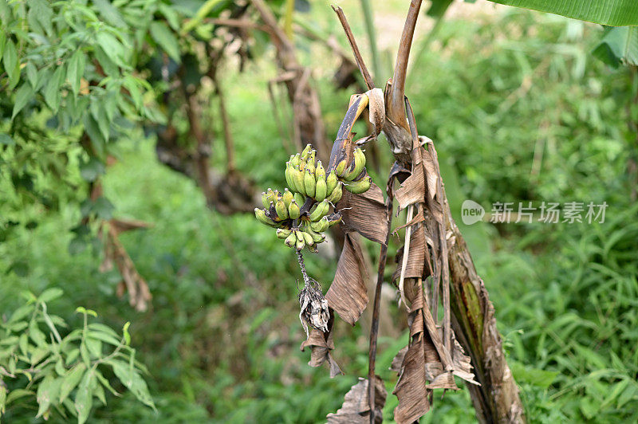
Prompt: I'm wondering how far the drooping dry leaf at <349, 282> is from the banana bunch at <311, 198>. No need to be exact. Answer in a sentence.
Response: The Euclidean distance from the banana bunch at <311, 198> to the drooping dry leaf at <349, 282> measures 0.4 m.

